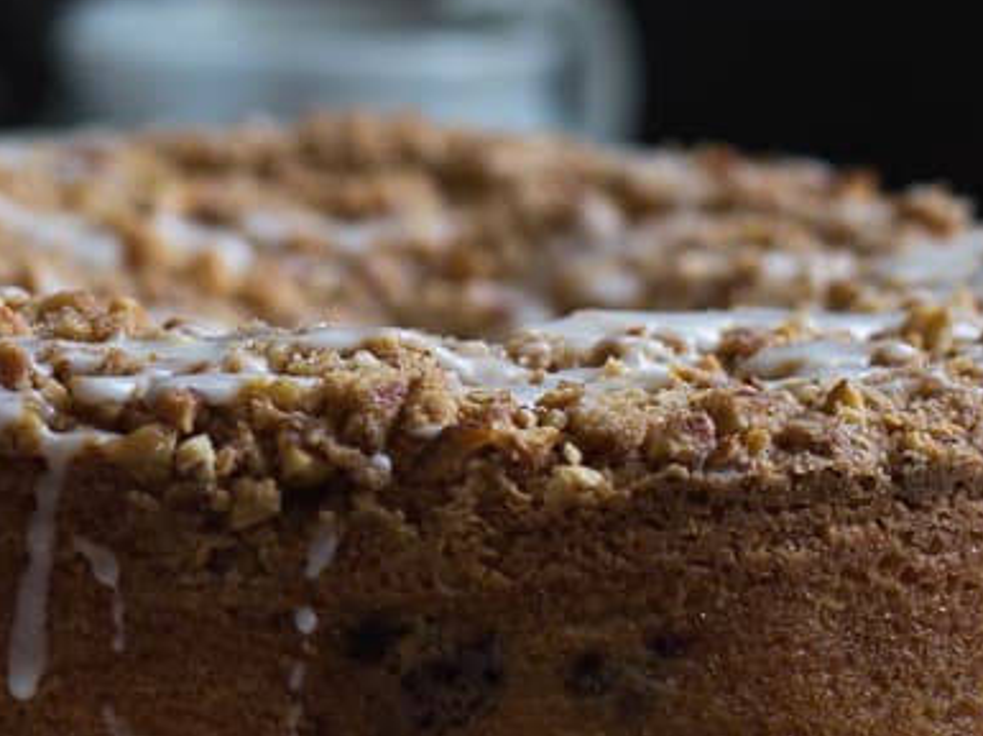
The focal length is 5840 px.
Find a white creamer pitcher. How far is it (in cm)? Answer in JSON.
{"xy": [361, 47], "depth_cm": 95.0}
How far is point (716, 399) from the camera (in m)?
0.655
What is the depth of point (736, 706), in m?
0.652
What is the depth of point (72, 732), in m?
0.654
